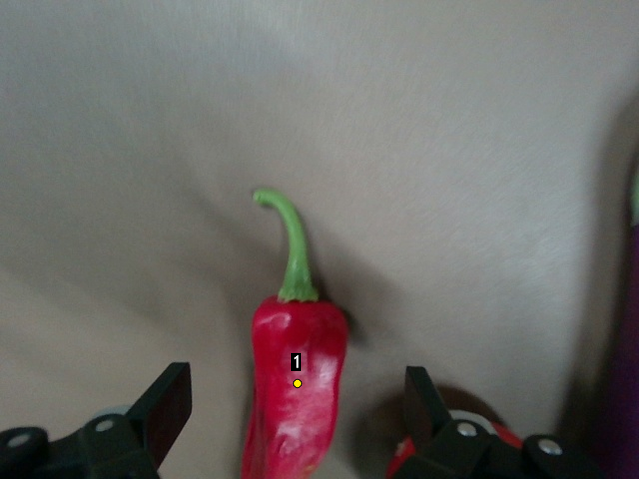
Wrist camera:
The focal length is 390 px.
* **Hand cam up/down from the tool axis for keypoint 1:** up
